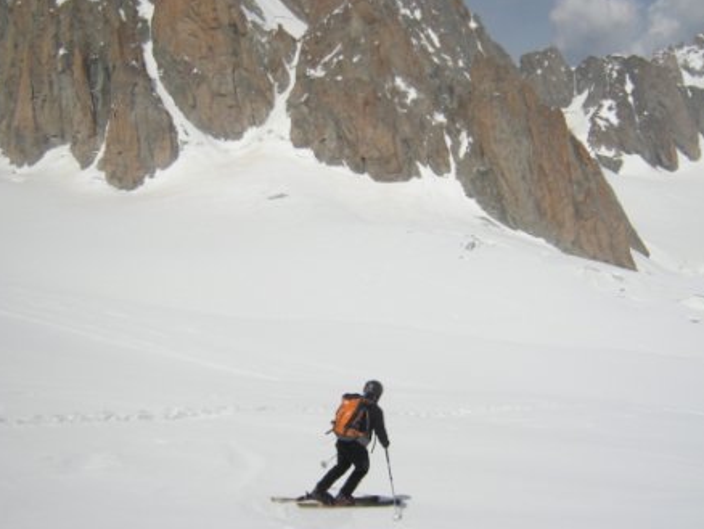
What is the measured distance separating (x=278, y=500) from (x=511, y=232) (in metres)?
44.0

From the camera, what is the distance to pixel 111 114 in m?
51.7

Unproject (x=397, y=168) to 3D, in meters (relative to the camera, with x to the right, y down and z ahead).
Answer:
(3.04, -6.43, 50.98)

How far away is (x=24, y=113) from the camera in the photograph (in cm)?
5553

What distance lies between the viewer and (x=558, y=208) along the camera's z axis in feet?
187

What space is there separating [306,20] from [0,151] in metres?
26.9

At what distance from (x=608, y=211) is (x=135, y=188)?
3721cm

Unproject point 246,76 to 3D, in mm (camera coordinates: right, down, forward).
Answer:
(-7712, -13664, 55221)

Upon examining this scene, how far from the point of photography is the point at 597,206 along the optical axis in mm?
60286

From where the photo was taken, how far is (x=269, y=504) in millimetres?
7312

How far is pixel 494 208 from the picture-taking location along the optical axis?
51816mm

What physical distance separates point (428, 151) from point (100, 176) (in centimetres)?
2280

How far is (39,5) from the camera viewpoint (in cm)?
5987

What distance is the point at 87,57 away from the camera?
56164 millimetres

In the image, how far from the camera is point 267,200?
44.4 m

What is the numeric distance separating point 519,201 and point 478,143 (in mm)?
5353

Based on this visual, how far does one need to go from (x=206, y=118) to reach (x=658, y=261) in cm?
4536

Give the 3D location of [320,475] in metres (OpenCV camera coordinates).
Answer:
(-0.38, 2.59, 9.04)
